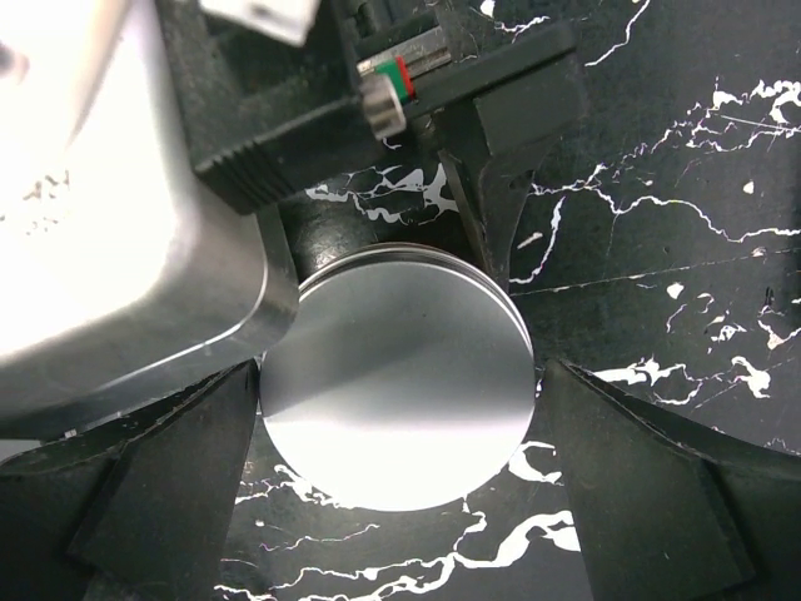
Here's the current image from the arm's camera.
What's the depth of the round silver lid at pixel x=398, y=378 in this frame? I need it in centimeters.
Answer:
14.3 cm or so.
